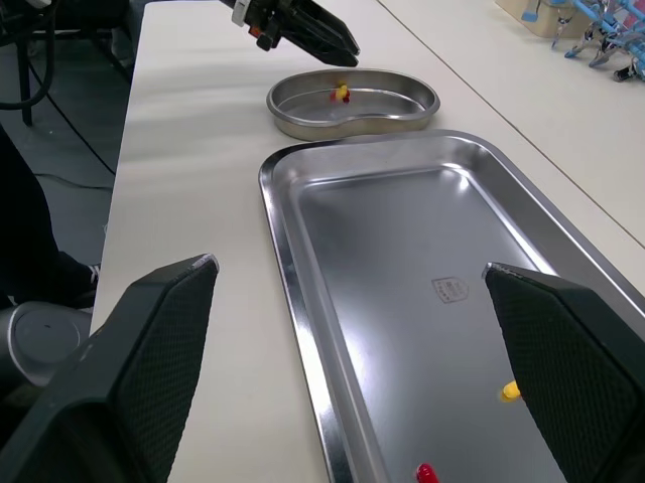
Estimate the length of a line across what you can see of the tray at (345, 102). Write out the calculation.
Actual size ≈ 17.6 cm
Edges: (271, 110), (434, 93)
Size in the image = √((434 − 271)² + (110 − 93)²) = 164 px
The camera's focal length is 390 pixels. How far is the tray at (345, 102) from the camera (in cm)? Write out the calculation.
Depth = focal length × actual size ÷ size in the image = 390 × 17.6 ÷ 164 = 41.9 cm
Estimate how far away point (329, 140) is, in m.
0.39
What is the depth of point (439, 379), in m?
0.23
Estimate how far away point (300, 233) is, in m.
0.30
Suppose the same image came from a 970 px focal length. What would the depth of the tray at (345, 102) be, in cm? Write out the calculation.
Depth = focal length × actual size ÷ size in the image = 970 × 17.6 ÷ 164 = 104.1 cm
